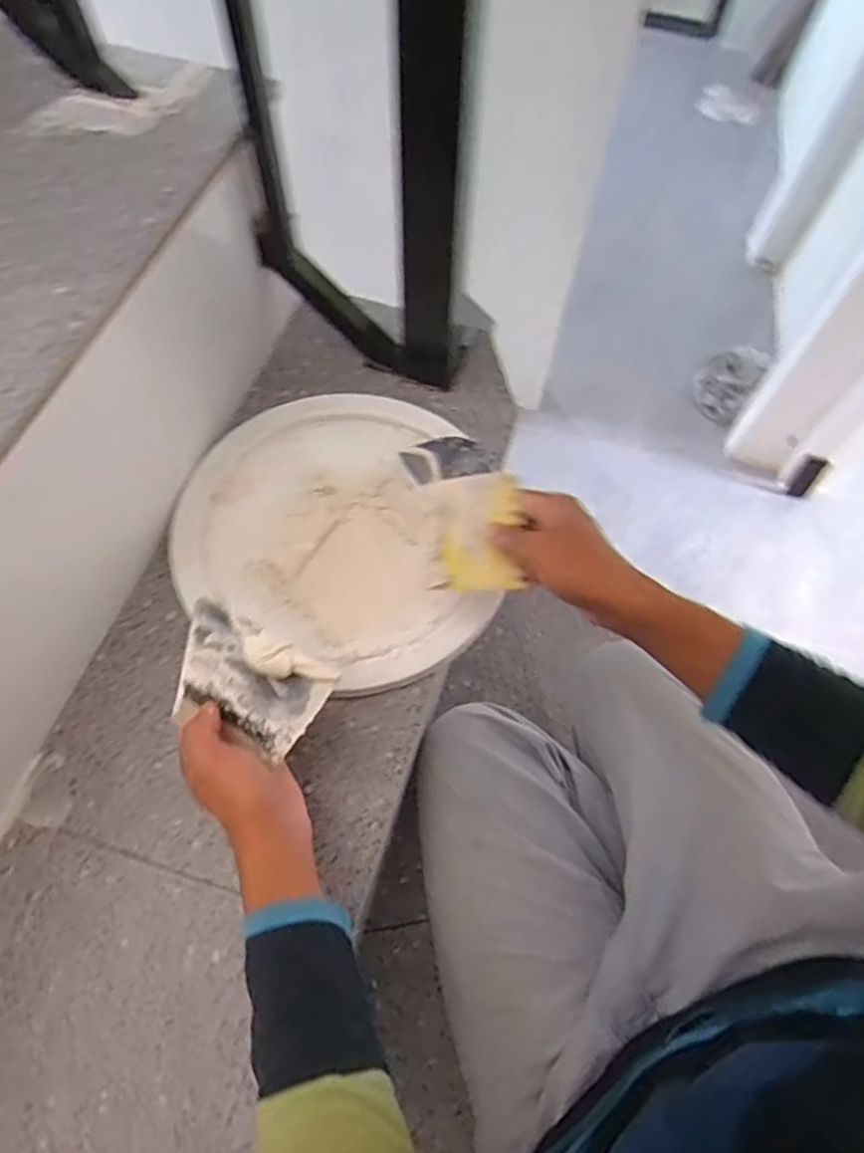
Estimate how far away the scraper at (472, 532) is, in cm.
48.5
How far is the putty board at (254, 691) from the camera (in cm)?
43.3
